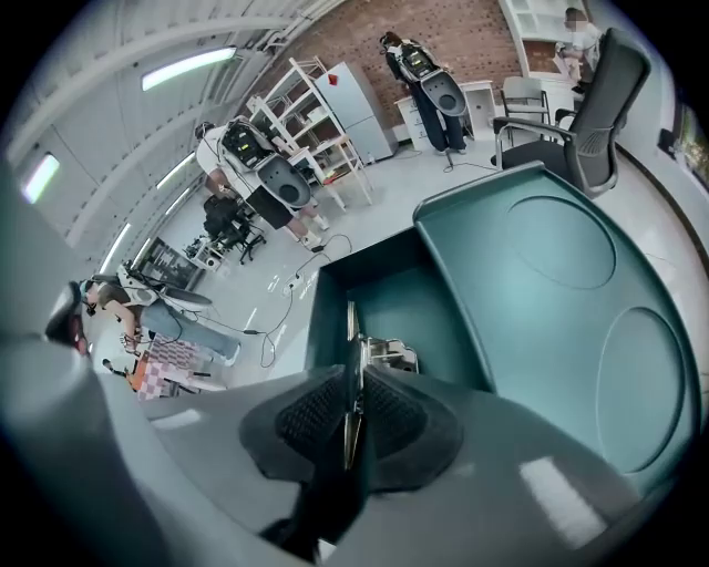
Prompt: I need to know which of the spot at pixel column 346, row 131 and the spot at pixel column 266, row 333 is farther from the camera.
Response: spot at pixel column 346, row 131

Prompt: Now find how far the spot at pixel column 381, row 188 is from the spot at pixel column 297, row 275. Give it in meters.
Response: 1.3

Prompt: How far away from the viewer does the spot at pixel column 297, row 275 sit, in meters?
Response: 1.6

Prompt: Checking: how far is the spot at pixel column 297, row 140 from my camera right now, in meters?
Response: 2.6

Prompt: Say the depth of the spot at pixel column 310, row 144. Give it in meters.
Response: 2.7

